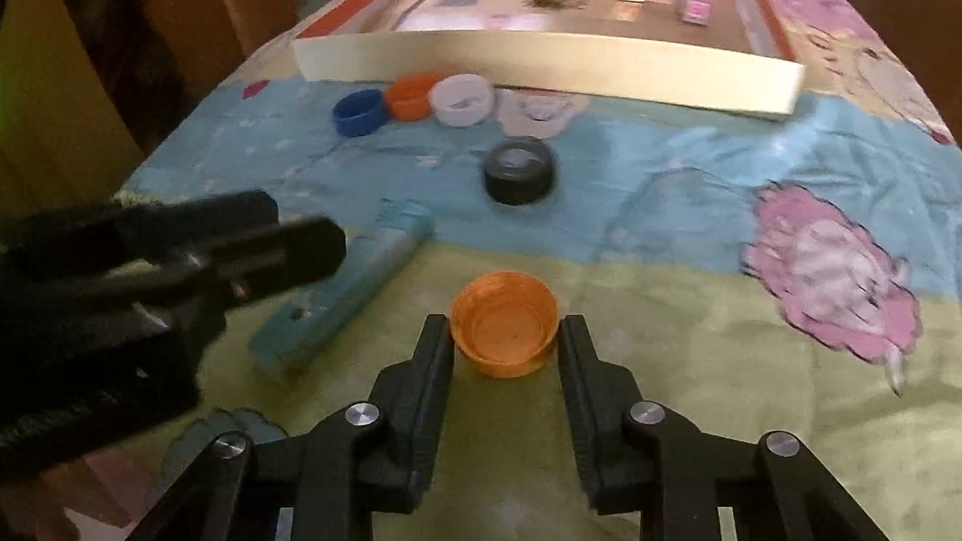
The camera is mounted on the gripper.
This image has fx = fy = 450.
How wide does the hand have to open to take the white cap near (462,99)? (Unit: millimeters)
approx. 31 mm
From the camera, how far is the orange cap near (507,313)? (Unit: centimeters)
approx. 12.3 cm
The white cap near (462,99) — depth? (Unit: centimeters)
approx. 22.0 cm
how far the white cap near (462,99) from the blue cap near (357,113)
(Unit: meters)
approx. 0.058 m
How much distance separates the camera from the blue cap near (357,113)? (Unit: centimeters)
approx. 22.7 cm
